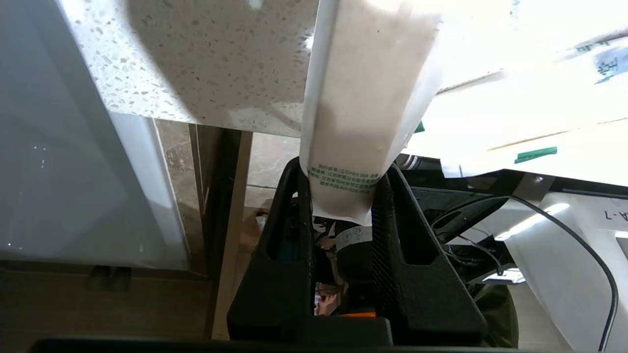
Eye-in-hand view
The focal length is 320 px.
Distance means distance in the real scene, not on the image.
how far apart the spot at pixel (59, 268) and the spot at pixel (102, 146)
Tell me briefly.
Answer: Around 65.2 centimetres, point to point.
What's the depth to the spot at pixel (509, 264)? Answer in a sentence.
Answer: It's about 52.4 centimetres away.
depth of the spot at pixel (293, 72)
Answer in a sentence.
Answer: Its depth is about 20.3 centimetres.
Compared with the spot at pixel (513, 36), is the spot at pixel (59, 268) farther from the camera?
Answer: yes
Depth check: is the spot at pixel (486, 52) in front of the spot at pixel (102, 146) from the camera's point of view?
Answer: yes
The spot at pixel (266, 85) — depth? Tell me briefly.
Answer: 21.1 centimetres or so.
